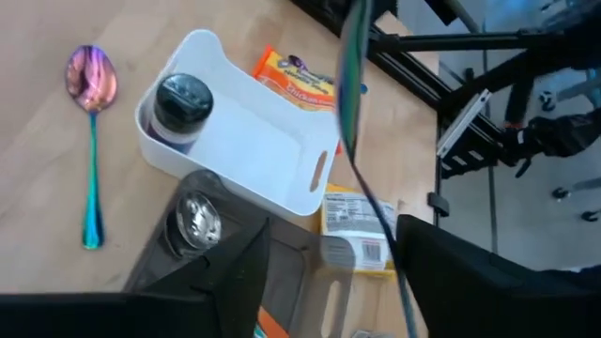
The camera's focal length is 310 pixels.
further back: the black-lidded jar at (x=184, y=97) or the thin metal spoon at (x=90, y=76) = thin metal spoon
point-to-point distance the black-lidded jar at (x=184, y=97)–the thin metal spoon at (x=90, y=76) (cm) = 13.3
